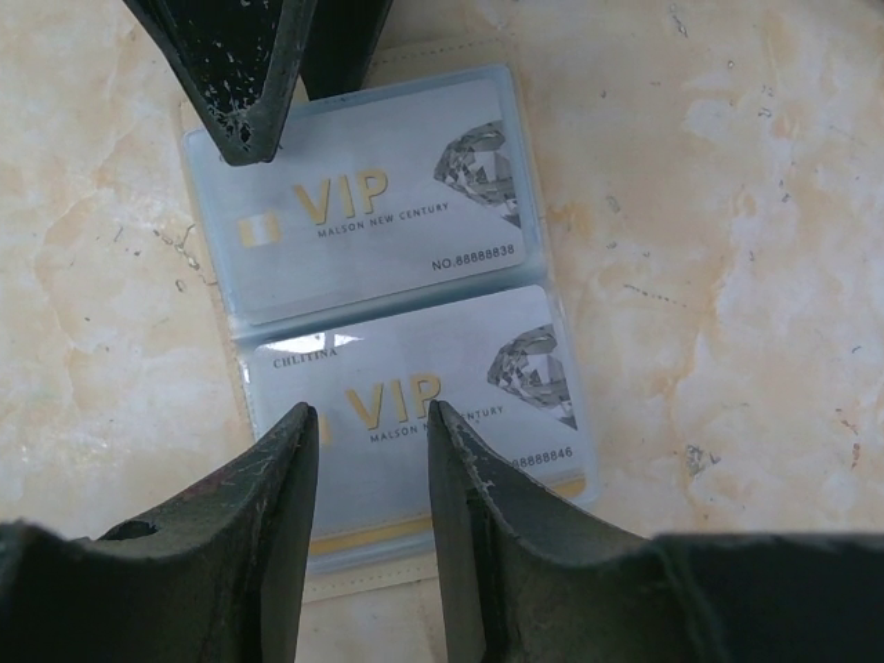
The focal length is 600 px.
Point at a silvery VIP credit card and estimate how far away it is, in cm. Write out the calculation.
Location: (386, 206)
Edge pixels: (204, 232), (523, 159)
Apparent span = sqrt((523 - 204)**2 + (232 - 159)**2) = 327 px
Physical span ~ 9.6 cm
Distance from the camera = focal length * physical span / apparent span = 600 * 9.6 / 327 = 17.6 cm
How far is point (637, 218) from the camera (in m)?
0.190
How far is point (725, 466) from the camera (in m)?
0.194
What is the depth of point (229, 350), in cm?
18.3
